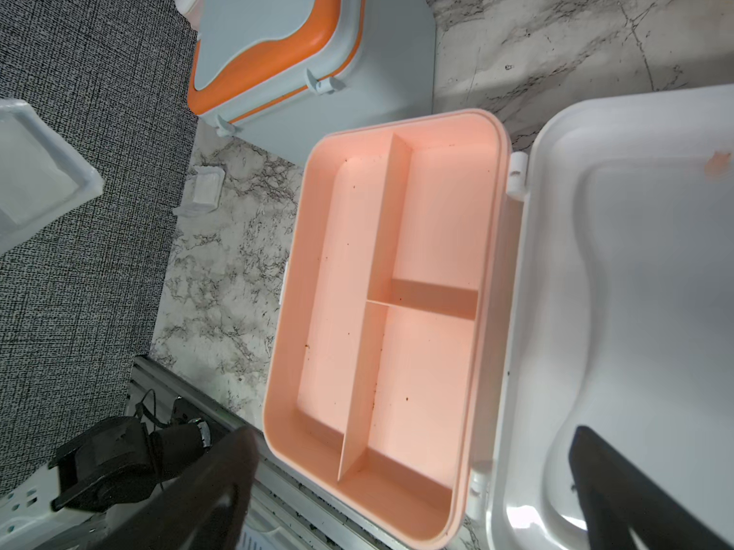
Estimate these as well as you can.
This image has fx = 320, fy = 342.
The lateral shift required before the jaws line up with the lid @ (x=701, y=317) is 13 cm to the right.
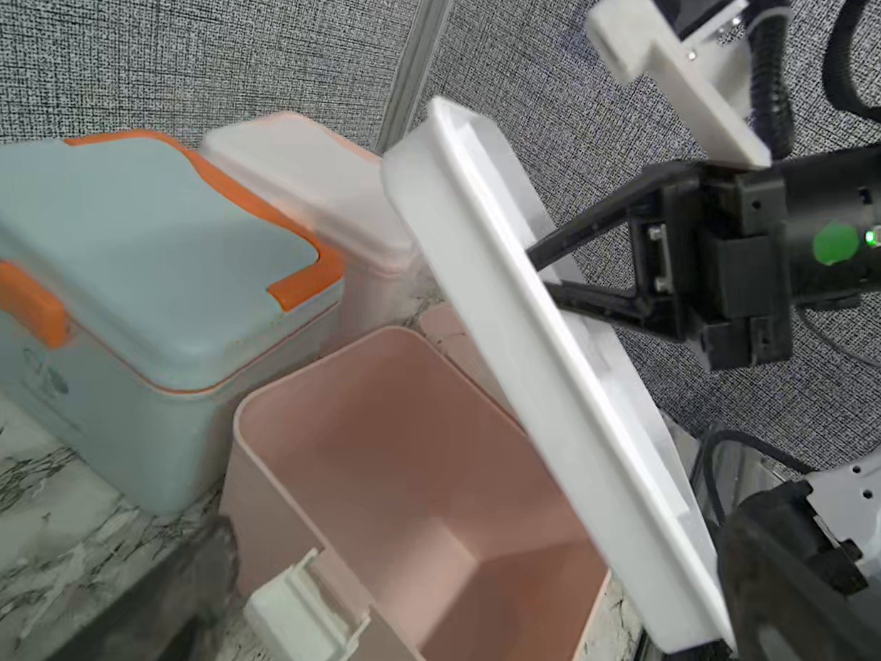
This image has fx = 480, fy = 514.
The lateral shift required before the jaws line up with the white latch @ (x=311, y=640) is 7 cm to the left.
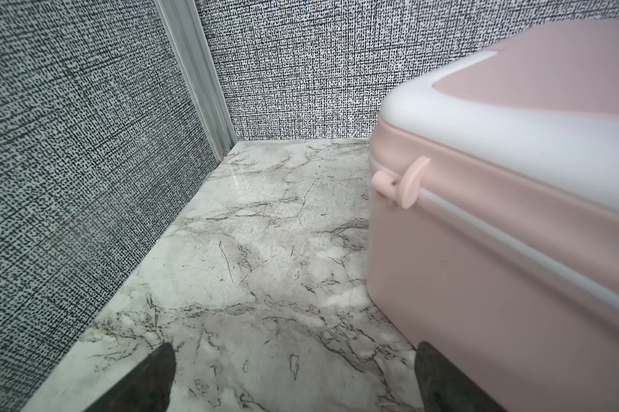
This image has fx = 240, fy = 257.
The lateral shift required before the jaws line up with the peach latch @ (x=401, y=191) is 5 cm to the right.
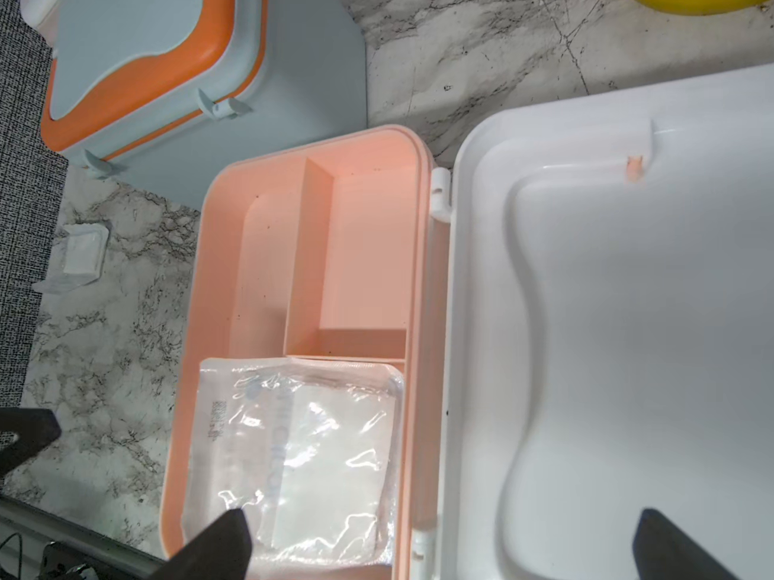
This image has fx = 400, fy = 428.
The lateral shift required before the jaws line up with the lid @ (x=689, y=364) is 10 cm to the right.
